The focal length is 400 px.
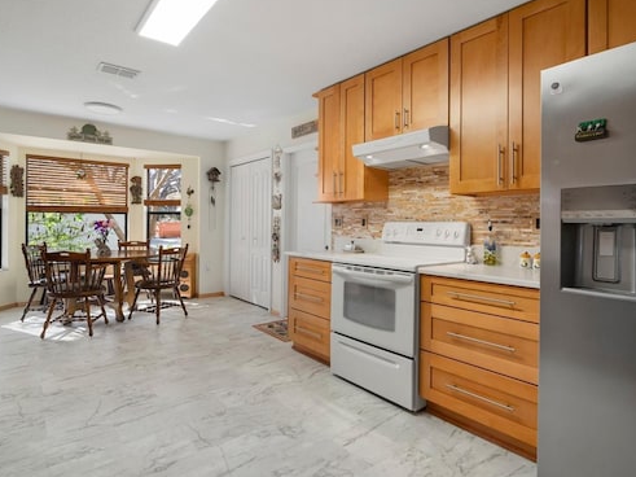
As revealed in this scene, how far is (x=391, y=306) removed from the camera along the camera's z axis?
2639 millimetres

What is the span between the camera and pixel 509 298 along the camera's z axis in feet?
6.79

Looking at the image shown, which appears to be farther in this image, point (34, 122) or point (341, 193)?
point (34, 122)

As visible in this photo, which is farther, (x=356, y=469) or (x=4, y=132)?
(x=4, y=132)

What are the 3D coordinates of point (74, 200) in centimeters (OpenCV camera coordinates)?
(-365, -58, 593)

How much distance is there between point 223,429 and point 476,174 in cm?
219

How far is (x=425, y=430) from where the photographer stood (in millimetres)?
2345

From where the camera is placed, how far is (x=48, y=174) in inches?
224

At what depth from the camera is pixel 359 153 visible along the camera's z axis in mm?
3174

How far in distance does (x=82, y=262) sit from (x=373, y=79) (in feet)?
10.8

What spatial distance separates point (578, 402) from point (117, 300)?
14.9 ft

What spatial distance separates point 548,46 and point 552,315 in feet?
5.06

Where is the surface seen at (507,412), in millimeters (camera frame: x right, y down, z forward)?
(972, 894, 2111)

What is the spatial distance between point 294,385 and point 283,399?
25cm

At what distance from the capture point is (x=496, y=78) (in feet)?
8.12

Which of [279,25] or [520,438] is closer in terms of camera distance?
[520,438]

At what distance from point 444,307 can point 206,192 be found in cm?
468

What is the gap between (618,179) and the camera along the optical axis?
1.49 m

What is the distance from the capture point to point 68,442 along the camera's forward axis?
2146 mm

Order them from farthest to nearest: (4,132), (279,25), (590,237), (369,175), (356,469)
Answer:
(4,132)
(369,175)
(279,25)
(356,469)
(590,237)

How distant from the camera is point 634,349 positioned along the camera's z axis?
147 centimetres

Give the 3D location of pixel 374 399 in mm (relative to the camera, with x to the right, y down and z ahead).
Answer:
(381, 1081, 2741)

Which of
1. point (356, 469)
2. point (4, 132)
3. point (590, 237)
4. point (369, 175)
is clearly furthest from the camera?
point (4, 132)
